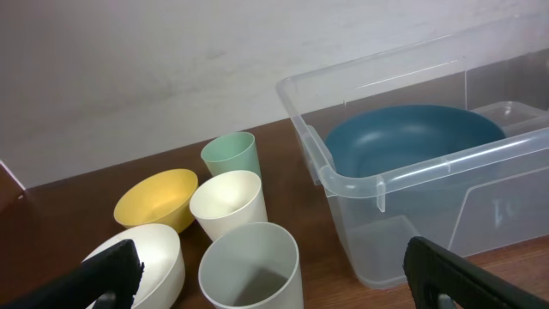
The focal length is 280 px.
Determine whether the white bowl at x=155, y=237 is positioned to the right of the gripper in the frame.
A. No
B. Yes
A.

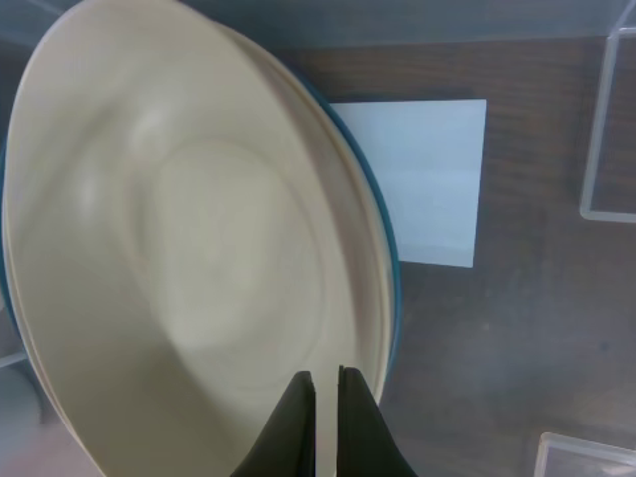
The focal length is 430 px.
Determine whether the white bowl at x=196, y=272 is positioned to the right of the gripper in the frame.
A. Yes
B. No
B.

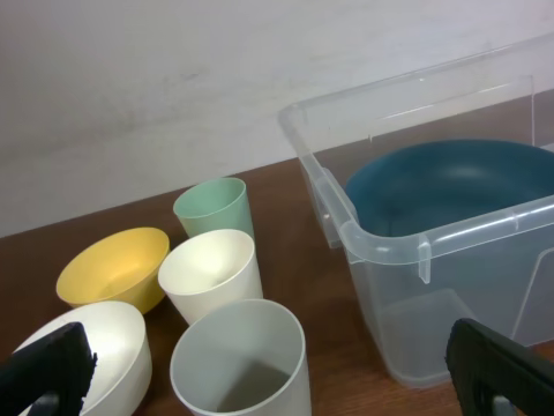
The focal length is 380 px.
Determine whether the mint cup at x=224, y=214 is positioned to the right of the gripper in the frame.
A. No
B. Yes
A.

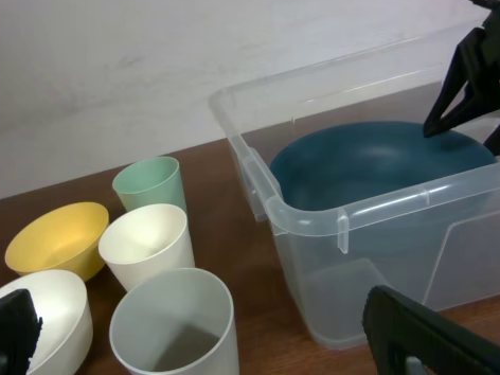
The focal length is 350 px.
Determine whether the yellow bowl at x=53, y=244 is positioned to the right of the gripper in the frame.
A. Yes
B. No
B.

